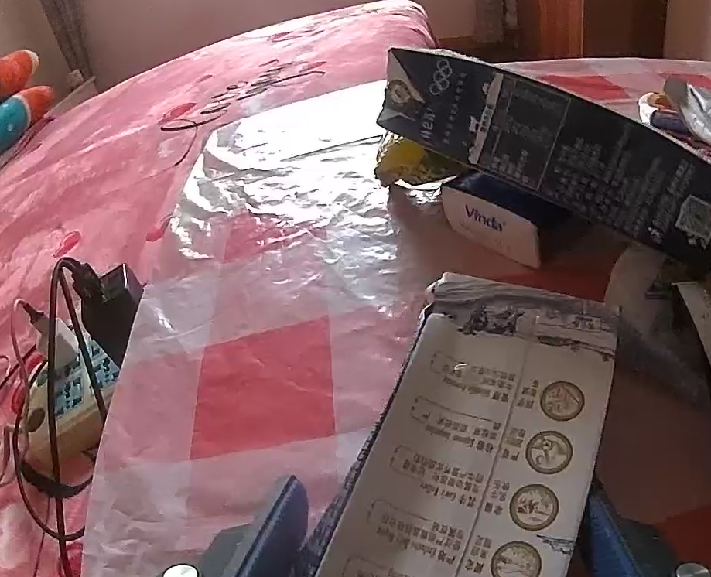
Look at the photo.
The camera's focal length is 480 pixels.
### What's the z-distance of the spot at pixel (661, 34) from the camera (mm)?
About 1193 millimeters.

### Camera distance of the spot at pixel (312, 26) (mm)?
About 1227 millimeters.

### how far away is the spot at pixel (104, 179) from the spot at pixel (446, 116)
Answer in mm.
About 722 millimeters.

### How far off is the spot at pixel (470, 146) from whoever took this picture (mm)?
About 159 millimeters.

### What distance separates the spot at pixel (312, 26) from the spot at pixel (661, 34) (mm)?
About 1126 millimeters.

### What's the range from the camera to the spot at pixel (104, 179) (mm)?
About 705 millimeters.

